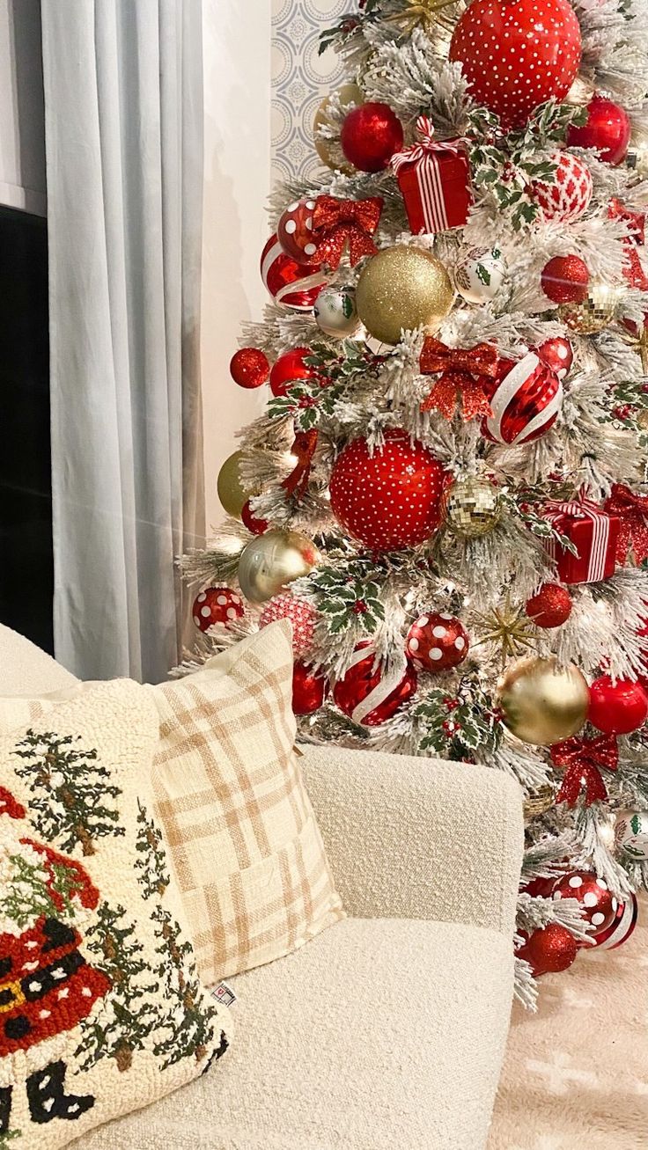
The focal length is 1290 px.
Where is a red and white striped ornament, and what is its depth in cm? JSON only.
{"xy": [521, 400], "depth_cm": 199.2}
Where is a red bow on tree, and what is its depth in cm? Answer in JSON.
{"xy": [458, 377], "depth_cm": 205.0}
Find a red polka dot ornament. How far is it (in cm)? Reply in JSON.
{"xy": [386, 493], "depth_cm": 206.6}
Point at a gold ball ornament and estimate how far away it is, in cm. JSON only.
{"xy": [403, 292], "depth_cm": 202.2}
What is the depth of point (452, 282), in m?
2.11
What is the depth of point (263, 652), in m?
1.71
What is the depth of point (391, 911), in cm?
174.9
